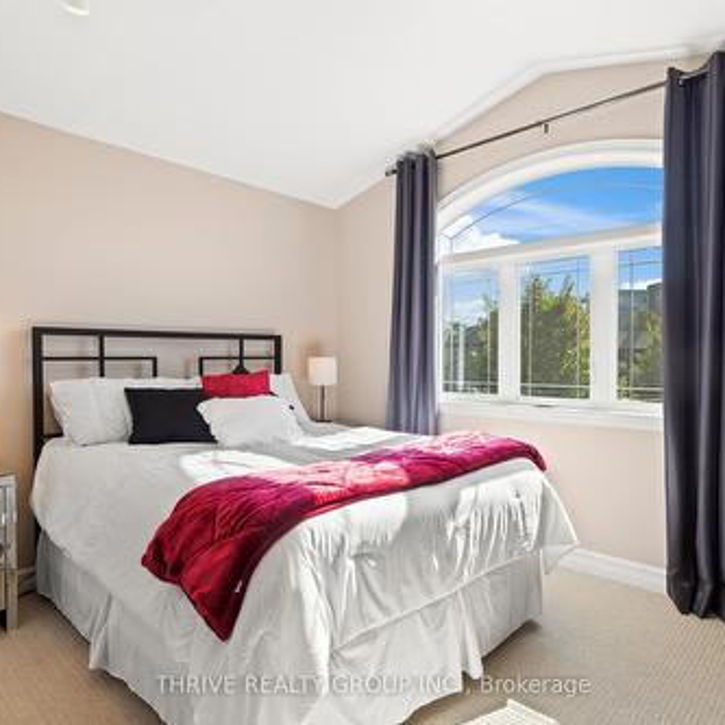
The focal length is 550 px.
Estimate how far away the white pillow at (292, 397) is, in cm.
378.1
